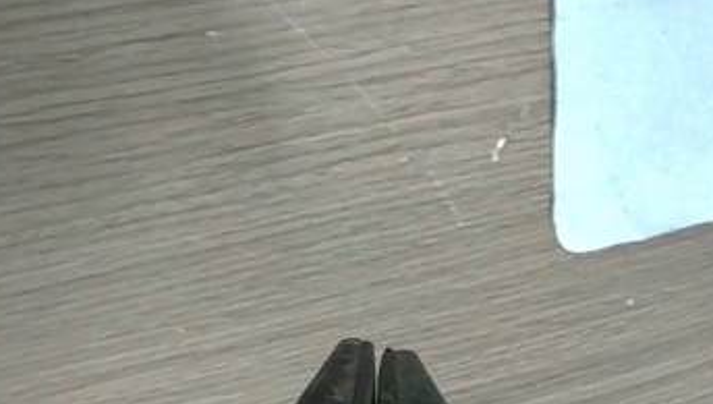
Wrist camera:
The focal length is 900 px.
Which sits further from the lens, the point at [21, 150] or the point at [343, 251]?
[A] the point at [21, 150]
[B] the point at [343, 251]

B

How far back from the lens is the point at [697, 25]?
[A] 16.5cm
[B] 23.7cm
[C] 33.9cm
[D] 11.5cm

B

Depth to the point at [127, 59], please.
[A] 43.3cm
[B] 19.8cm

B

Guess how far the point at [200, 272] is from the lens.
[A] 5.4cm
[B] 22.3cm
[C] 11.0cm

B

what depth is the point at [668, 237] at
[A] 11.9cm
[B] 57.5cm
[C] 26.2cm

C

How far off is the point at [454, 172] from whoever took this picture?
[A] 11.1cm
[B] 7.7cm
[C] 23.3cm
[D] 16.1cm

C

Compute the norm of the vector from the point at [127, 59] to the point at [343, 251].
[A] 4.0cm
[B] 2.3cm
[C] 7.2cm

C

